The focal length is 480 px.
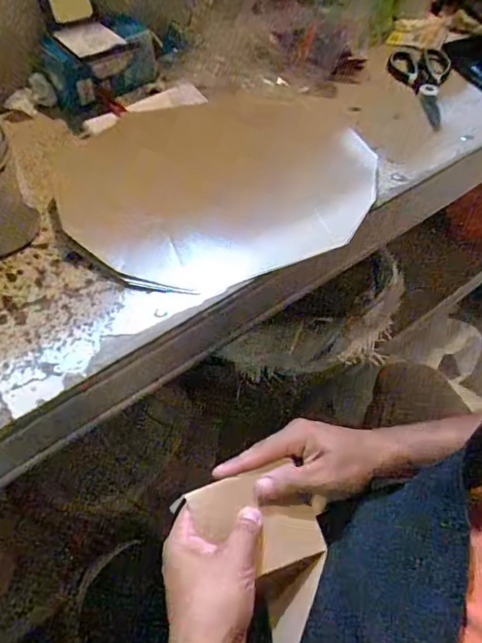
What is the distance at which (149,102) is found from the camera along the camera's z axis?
0.62m

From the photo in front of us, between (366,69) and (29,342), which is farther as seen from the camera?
(366,69)

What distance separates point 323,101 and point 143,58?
24.6 centimetres

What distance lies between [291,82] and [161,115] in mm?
194

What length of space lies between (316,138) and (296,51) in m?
0.14

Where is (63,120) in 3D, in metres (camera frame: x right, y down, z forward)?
(-0.234, -0.264, 0.626)

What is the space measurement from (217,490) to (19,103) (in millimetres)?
529

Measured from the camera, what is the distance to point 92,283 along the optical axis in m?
0.46

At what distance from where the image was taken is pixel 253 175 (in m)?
0.72

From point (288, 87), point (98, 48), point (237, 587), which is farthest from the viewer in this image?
point (288, 87)

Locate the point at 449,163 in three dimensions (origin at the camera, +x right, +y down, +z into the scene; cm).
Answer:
(25.0, -18.9, 57.1)

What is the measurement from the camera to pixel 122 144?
0.63 meters

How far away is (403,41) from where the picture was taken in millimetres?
724

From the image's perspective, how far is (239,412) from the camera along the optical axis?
2.538ft

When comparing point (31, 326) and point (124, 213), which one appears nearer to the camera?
point (31, 326)

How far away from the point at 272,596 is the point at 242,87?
593 millimetres

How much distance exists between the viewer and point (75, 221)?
2.355 ft

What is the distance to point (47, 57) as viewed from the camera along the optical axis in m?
0.60

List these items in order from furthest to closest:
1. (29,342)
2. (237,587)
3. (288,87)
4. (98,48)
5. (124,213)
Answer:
(124,213) > (288,87) > (98,48) > (29,342) > (237,587)

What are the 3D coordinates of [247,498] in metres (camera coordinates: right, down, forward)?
(0.006, 0.151, 0.406)

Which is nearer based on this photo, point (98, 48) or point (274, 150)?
point (98, 48)

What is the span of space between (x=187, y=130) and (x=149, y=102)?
0.205 ft

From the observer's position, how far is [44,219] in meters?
0.52
